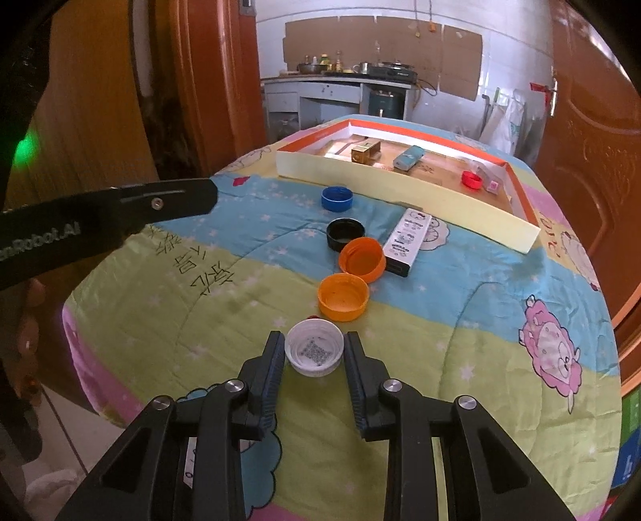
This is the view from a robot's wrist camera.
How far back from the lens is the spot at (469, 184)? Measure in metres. around 0.257 m
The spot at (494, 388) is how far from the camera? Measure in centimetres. around 10.4 cm
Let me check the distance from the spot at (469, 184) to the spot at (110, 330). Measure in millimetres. around 403 mm
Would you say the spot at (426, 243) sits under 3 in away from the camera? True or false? false
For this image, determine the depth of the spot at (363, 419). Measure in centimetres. around 6.5 cm
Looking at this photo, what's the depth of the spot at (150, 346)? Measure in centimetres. around 12.9 cm
